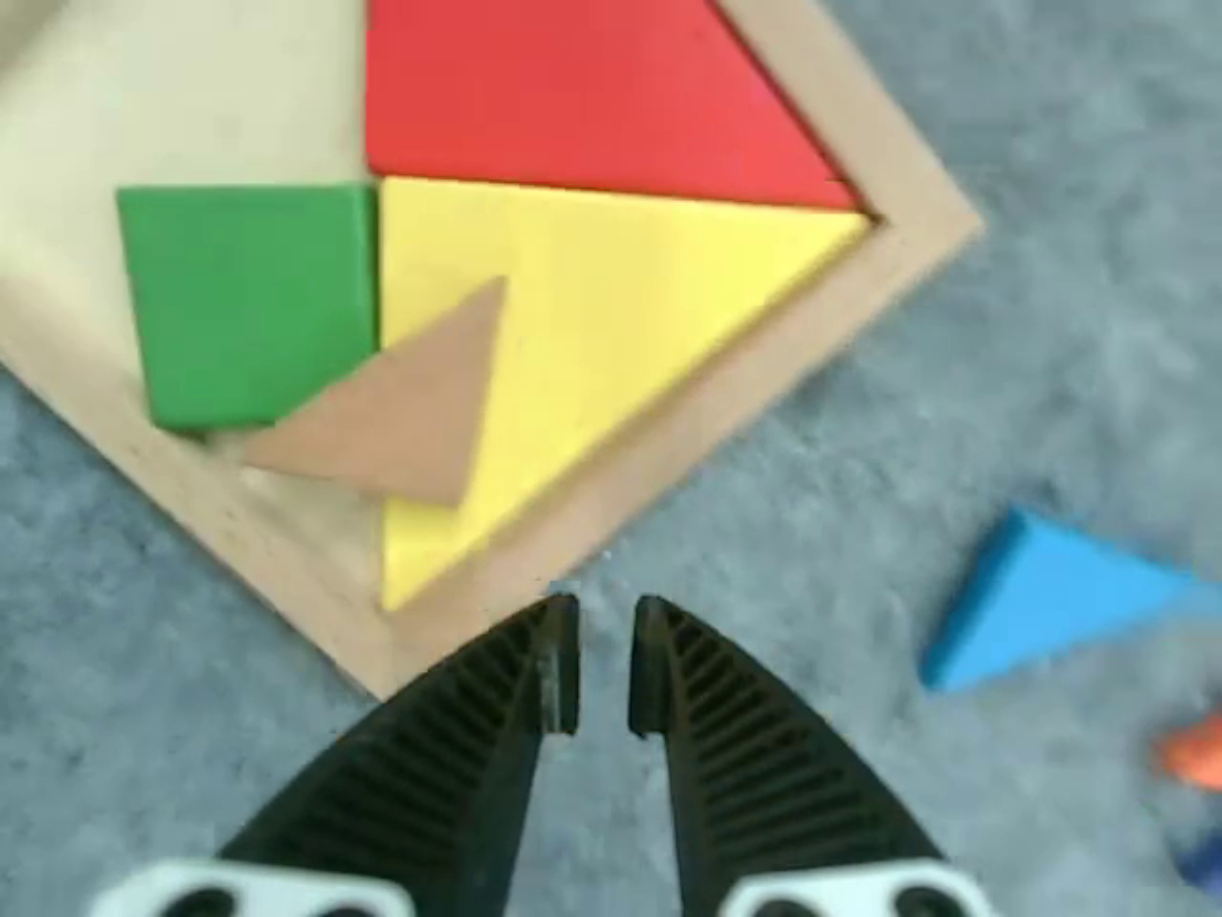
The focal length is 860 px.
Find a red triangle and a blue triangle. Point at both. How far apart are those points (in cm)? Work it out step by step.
Red triangle: at (575, 96), depth ≈ 11.7 cm
Blue triangle: at (1062, 595), depth ≈ 13.7 cm
Gap in the image plane ≈ 10.4 cm
Depth gap = 13.7 − 11.7 = 2.0 cm
Total distance = √(gap in the image plane² + depth gap²) = √(10.4² + 2.0²) = 10.6 cm
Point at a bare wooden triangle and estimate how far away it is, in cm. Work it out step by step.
Location: (394, 409)
Edges: (363, 364), (447, 505)
Apparent size = √((447 − 363)² + (505 − 364)²) = 164 px
Actual size ≈ 2.3 cm
Distance from the camera = focal length × actual size ÷ apparent size = 860 × 2.3 ÷ 164 = 12.1 cm
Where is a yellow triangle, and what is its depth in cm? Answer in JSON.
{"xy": [611, 289], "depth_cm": 12.4}
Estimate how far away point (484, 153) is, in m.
0.119
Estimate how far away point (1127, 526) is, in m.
0.142
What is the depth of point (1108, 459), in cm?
14.0
